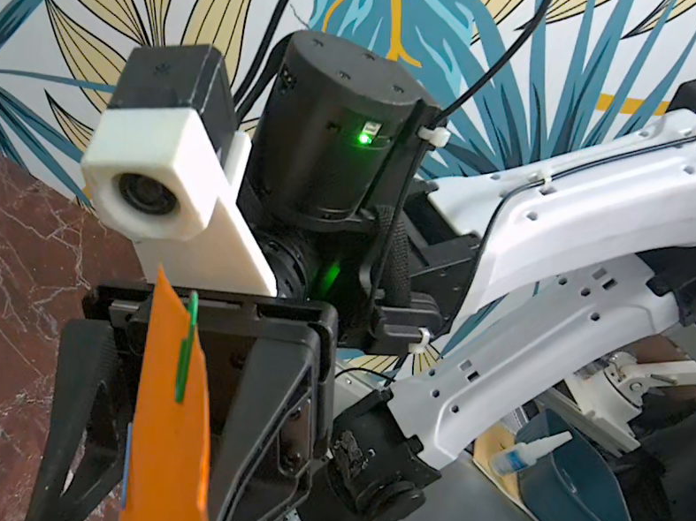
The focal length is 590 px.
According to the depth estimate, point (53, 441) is 18 cm from the camera.
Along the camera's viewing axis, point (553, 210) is 37 cm out.
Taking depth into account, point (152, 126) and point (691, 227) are 36 cm apart.
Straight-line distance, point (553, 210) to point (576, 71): 41 cm.
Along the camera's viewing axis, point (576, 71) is 74 cm out.
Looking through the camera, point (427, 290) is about 34 cm away.
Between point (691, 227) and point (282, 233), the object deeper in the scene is point (691, 227).
